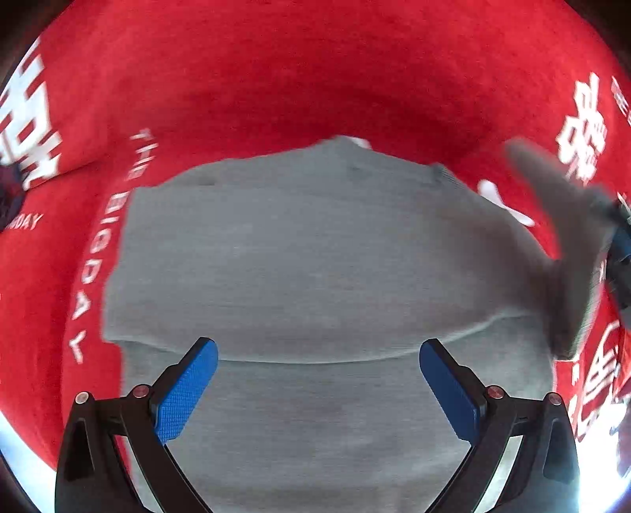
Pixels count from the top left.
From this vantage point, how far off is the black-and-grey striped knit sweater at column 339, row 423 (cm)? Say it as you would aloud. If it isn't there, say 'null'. null
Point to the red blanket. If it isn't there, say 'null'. column 316, row 79
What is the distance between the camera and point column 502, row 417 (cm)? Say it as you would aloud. Five centimetres.
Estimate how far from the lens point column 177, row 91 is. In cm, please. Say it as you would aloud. Seventeen centimetres.
